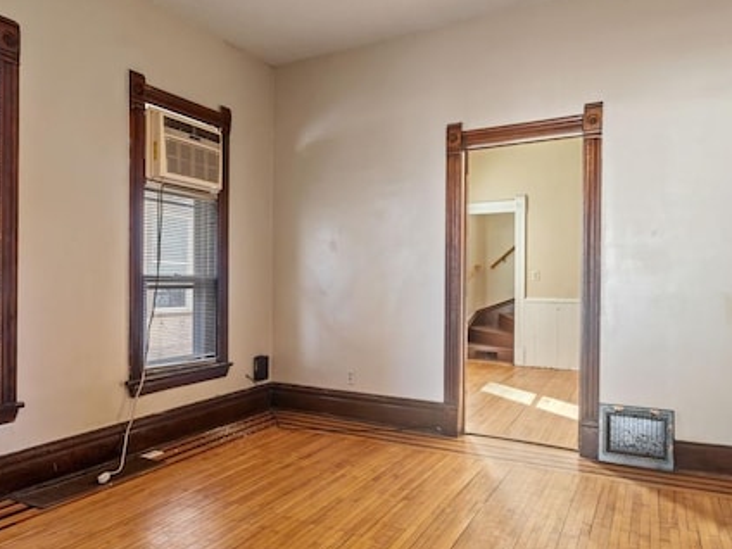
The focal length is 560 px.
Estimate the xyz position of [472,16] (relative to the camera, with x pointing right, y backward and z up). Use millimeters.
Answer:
(752, -4085, 1838)

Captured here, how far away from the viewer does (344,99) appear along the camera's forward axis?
15.2ft

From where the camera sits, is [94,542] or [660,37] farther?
[660,37]

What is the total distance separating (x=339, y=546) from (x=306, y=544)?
0.14m

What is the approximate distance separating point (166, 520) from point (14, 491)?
3.02 ft

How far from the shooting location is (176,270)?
3.98 meters

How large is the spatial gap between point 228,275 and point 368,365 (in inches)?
52.2

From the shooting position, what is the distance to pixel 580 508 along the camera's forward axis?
284 cm

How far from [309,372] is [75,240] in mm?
2201

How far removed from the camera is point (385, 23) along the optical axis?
4.15 m

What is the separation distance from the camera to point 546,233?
7679 millimetres

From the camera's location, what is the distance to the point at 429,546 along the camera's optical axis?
93.9 inches

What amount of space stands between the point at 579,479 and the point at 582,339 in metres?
0.90

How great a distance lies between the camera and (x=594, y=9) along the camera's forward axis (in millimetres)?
3716

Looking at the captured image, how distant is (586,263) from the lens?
368 centimetres

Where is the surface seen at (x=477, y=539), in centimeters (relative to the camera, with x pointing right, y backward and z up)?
(49, -246, -118)

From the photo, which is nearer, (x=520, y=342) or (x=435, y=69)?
(x=435, y=69)

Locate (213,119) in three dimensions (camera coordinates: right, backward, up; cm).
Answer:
(-116, -423, 116)

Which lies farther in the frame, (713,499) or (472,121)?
(472,121)

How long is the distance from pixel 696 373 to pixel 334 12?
10.9ft

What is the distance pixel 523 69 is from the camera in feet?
12.9

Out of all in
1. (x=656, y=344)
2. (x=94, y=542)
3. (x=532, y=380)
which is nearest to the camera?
(x=94, y=542)

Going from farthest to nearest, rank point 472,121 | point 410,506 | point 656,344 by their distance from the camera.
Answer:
1. point 472,121
2. point 656,344
3. point 410,506
